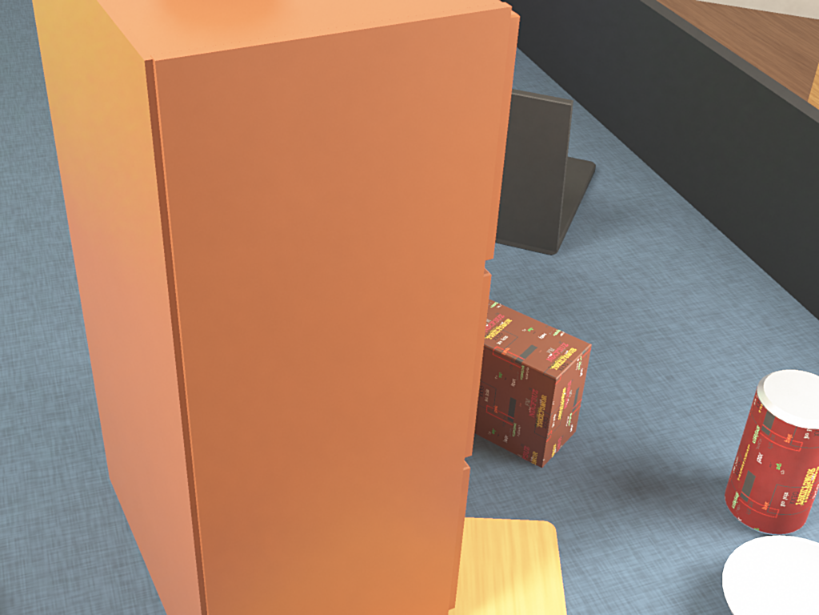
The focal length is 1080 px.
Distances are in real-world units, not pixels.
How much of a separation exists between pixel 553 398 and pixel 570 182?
1.598ft

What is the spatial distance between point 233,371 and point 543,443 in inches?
16.22

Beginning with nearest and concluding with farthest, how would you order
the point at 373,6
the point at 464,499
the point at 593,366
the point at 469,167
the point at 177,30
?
the point at 177,30
the point at 373,6
the point at 469,167
the point at 464,499
the point at 593,366

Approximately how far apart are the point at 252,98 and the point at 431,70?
3.47 inches

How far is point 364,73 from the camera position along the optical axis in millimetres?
482

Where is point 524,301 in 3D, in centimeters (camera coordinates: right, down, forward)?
(11.8, -0.6, 110.5)

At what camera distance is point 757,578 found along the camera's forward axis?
2.661 feet

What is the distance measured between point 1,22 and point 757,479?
1.327m

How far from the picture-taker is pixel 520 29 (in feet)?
5.353

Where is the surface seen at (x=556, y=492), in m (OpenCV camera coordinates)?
(0.121, 0.152, 0.886)

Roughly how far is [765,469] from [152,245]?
52.8 centimetres

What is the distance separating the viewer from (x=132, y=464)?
2.422ft

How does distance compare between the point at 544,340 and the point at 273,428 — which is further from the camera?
the point at 544,340

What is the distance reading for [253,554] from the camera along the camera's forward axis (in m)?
0.624

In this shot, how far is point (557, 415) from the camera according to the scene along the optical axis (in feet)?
2.914

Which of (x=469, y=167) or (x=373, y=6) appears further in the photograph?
(x=469, y=167)

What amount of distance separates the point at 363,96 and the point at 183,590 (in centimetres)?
35.0

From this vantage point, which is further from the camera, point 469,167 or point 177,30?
point 469,167

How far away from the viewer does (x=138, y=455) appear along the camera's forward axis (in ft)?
2.304

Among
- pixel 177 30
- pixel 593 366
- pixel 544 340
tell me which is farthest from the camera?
pixel 593 366

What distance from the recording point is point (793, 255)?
44.16 inches

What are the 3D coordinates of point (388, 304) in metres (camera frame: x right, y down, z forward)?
(-0.011, -0.001, 0.567)

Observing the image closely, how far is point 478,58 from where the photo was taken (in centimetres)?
50.8
